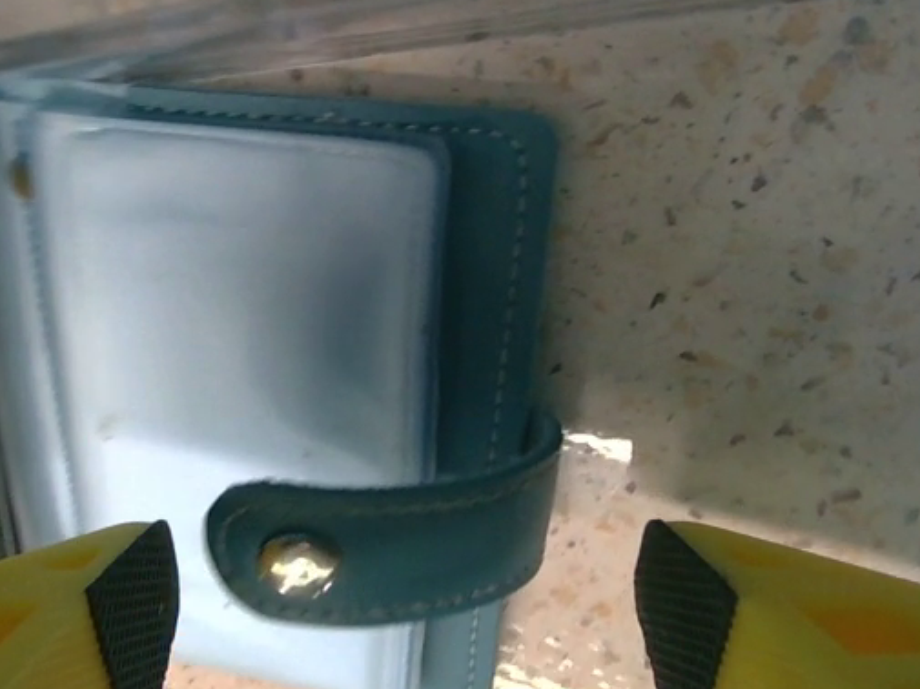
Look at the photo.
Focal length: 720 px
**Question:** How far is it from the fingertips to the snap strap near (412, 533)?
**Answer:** about 0.4 in

